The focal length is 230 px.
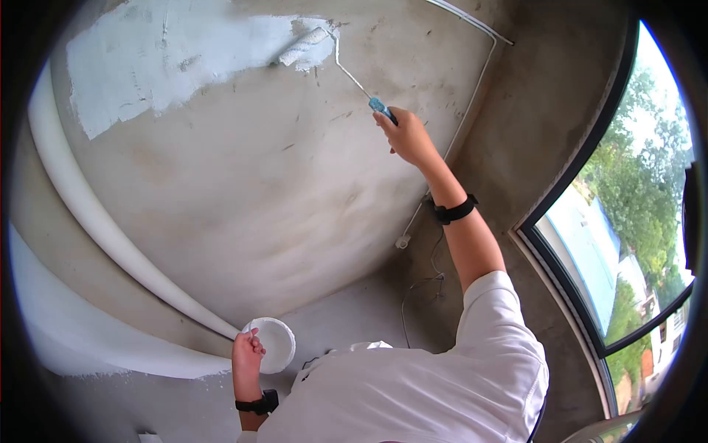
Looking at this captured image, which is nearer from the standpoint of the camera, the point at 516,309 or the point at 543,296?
the point at 516,309

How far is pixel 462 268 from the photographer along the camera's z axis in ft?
1.245

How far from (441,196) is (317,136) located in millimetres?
346

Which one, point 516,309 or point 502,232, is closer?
point 516,309

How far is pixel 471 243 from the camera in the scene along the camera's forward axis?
357 millimetres

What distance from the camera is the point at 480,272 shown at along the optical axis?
35.7cm

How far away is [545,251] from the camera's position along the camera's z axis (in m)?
0.757

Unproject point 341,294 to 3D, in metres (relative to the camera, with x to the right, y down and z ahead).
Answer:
(-0.092, 0.529, 1.534)

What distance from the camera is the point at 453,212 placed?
1.209 ft

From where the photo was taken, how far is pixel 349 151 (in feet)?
2.055

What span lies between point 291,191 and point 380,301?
4.110 ft

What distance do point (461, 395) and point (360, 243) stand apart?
40.04 inches

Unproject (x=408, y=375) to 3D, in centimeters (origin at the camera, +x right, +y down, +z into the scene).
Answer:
(7.0, 20.5, 24.2)

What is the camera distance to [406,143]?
13.98 inches

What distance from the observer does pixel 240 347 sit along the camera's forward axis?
15.27 inches

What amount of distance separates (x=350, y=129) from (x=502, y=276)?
0.493 m

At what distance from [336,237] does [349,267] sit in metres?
0.375

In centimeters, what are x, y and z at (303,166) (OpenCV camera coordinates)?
(-13.9, -14.3, 59.2)

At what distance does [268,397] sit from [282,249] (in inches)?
22.95

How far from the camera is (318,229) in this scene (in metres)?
0.878
